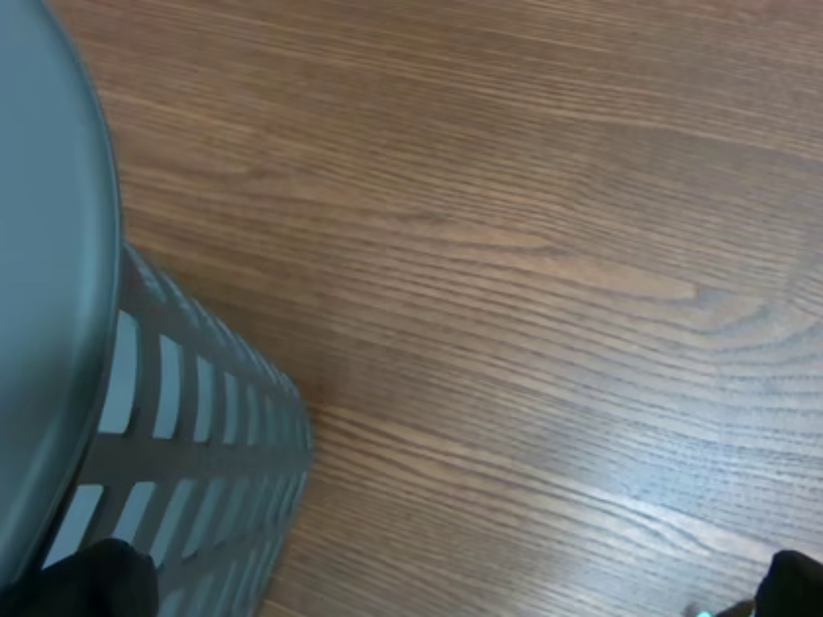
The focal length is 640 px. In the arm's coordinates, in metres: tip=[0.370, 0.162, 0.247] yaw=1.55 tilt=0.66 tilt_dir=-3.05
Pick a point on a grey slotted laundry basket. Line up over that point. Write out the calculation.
Grey slotted laundry basket: pixel (59, 414)
Spot straight below the gripper: (490, 511)
Gap right in the picture ≈ -0.048 m
Gap up in the picture ≈ 0.023 m
Picture right, in the arm's axes = (cos(yaw), sin(yaw)) = (cos(1.55), sin(1.55)) = (0.021, 1.000)
Picture up, in the arm's axes = (-sin(yaw), cos(yaw)) = (-1.000, 0.021)
Move = gap right × picture right + gap up × picture up = -0.048 × (0.021, 1.000) + 0.023 × (-1.000, 0.021) = (-0.024, -0.048) m
New position = tip + move = (0.370, 0.162) + (-0.024, -0.048) = (0.346, 0.114) m
Distance to move = √((-0.024)² + (-0.048)²) = 0.054 m
Already lined up (within 0.02 m)? 0.054 ≥ 0.02, so no
